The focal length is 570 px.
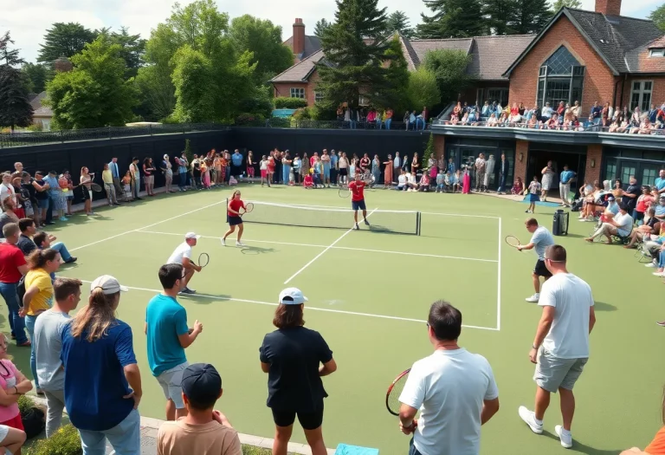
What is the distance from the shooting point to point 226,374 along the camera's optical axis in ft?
29.5

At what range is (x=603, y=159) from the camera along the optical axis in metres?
26.1

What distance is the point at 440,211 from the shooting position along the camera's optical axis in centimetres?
2356

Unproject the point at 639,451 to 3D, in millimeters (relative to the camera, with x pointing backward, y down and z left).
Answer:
(-2801, 1100, -1506)

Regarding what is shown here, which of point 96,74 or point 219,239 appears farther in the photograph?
point 96,74

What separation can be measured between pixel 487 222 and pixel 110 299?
18.0m

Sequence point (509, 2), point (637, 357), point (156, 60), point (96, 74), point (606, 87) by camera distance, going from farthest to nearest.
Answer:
point (156, 60) → point (509, 2) → point (96, 74) → point (606, 87) → point (637, 357)

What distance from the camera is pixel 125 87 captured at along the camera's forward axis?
145ft

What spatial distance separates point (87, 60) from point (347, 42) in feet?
69.3

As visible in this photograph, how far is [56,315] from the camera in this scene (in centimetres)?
589

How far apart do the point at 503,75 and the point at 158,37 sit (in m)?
51.5

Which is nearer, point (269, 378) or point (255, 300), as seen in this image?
point (269, 378)

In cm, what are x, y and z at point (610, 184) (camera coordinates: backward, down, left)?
(-2525, -191, -1231)

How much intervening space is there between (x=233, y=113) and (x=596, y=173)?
2317 centimetres

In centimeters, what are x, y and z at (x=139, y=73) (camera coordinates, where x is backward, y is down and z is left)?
(-7231, -1952, 2440)

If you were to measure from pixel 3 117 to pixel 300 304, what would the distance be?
64574 mm

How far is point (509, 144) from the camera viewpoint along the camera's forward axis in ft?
97.6

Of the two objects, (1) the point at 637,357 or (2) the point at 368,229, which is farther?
(2) the point at 368,229

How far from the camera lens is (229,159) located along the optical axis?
31.2 meters

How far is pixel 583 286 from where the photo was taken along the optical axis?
261 inches

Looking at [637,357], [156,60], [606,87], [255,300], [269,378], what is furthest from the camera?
[156,60]

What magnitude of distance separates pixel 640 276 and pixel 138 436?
44.7ft

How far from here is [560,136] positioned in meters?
26.6
